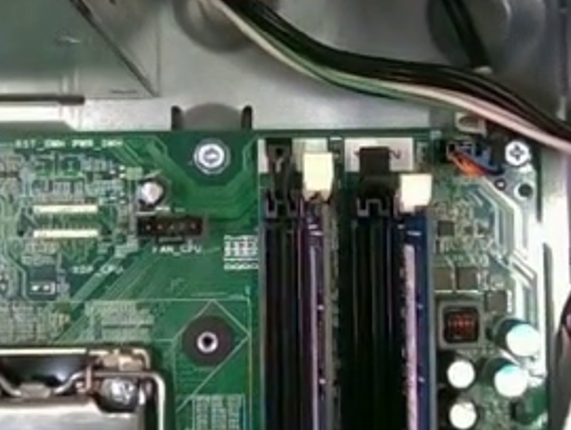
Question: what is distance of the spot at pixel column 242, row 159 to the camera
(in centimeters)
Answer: Around 20.0 centimeters

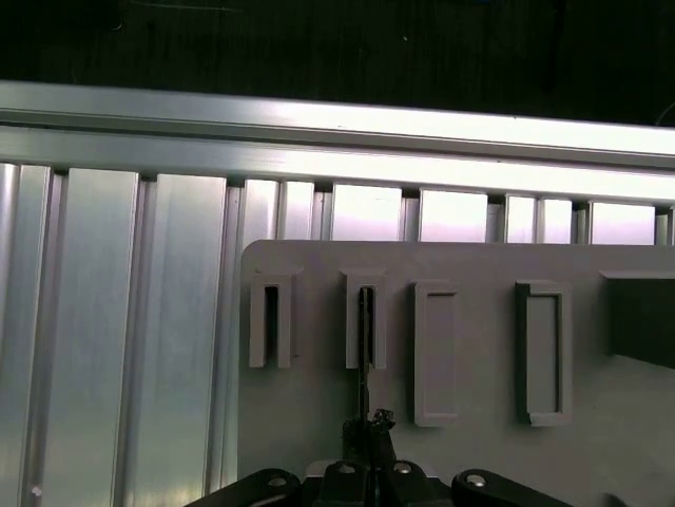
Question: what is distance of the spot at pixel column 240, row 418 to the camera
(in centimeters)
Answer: Around 17.9 centimeters

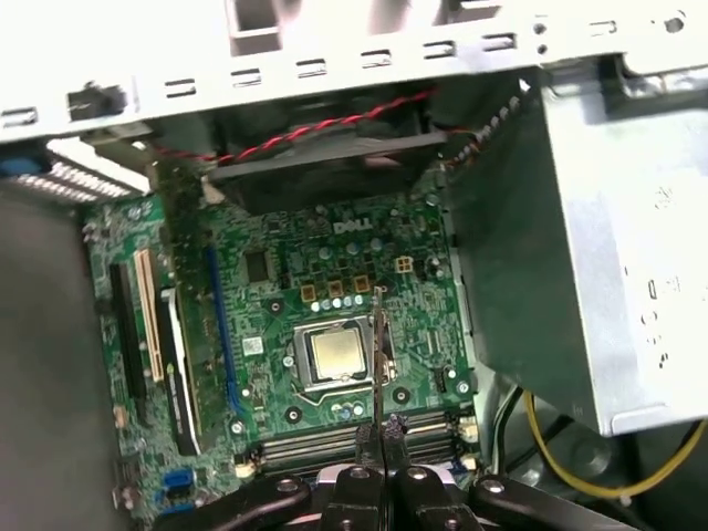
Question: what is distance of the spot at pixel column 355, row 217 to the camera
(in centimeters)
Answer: Around 30.8 centimeters

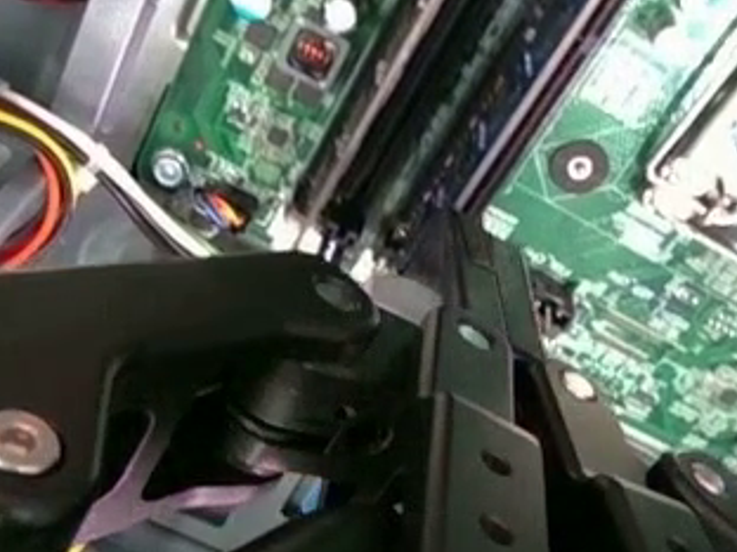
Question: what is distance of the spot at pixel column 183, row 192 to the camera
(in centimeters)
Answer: Around 20.5 centimeters

